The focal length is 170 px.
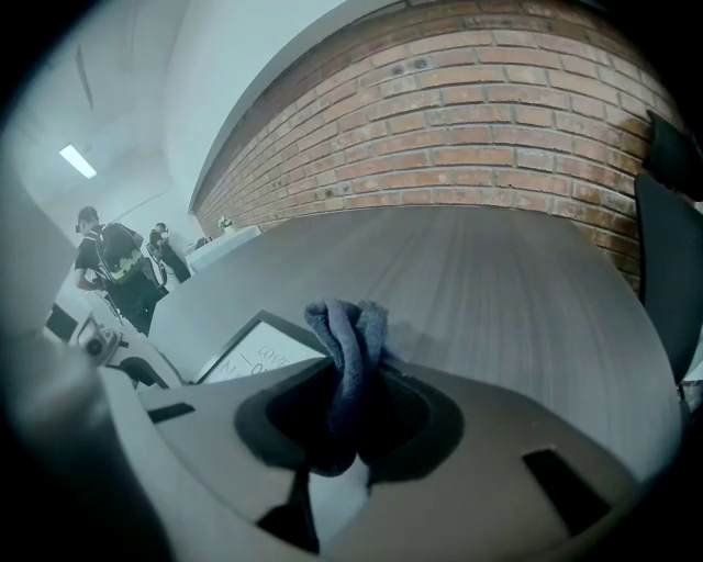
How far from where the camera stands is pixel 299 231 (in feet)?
1.969

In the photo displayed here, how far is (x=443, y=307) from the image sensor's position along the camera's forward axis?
0.166 meters

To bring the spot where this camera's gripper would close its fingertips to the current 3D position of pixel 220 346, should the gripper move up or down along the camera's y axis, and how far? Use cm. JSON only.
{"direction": "down", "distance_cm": 4.6}

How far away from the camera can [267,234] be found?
28.56 inches

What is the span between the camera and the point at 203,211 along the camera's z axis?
2.136 metres

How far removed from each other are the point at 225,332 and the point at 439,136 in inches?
26.73

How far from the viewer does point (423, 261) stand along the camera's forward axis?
0.807 feet

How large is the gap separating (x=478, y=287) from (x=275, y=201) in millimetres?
1098

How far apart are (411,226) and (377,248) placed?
0.127 meters

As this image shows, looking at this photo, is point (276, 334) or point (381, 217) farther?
point (381, 217)

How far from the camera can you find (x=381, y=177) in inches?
20.78

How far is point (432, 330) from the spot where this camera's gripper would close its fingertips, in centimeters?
9.7

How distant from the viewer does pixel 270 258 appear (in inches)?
16.99

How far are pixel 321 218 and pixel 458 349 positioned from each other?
67.2 cm

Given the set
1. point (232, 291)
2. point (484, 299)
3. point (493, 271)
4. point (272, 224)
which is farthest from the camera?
point (272, 224)

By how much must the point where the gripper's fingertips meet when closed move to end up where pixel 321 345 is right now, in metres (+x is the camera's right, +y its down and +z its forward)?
(-0.020, 0.015, 0.052)

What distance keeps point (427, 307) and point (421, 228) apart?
242 mm

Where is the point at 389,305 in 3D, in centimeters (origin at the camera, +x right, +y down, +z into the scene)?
(4.8, 3.3, 19.0)

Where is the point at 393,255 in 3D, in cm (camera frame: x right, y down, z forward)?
(8.0, -3.9, 28.4)

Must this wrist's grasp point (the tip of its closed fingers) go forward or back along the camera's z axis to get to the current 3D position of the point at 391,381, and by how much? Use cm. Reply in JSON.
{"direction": "back", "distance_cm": 3.1}

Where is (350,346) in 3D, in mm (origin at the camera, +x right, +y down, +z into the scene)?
(1, 39, 90)

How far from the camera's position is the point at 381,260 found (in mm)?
279

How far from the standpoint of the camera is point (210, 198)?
1628 mm

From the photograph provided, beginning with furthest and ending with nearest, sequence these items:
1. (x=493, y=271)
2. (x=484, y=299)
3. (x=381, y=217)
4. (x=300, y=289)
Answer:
(x=381, y=217) > (x=300, y=289) > (x=493, y=271) > (x=484, y=299)

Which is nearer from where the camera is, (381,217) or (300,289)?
(300,289)

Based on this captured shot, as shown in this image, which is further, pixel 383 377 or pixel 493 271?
pixel 493 271
